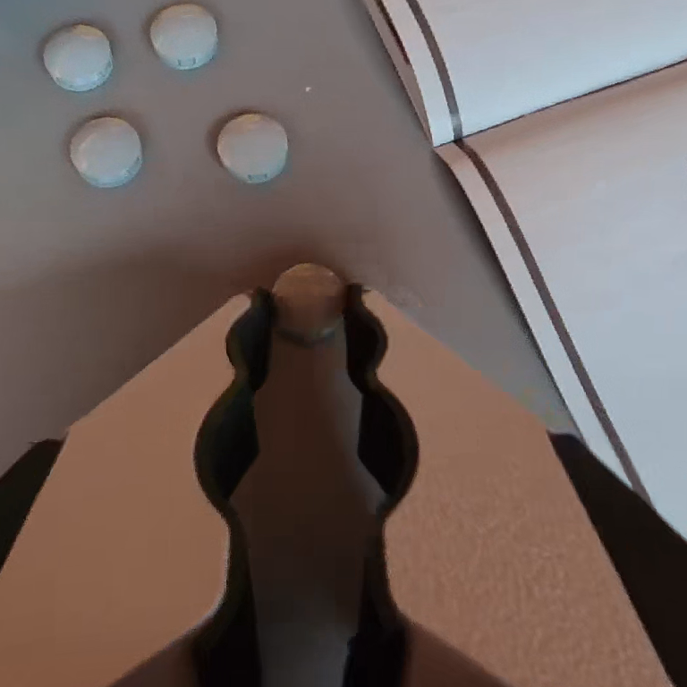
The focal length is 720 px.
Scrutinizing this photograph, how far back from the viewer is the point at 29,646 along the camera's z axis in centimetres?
6.7

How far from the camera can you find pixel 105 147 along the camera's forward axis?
0.164 m

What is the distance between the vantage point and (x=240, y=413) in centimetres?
10.3

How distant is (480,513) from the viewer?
84 millimetres

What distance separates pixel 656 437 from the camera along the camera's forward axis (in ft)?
0.486

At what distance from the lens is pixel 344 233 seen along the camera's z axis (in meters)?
0.162

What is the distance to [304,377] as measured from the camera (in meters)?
0.151

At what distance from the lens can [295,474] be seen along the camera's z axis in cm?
14.5

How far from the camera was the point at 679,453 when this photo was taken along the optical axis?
14.7 centimetres
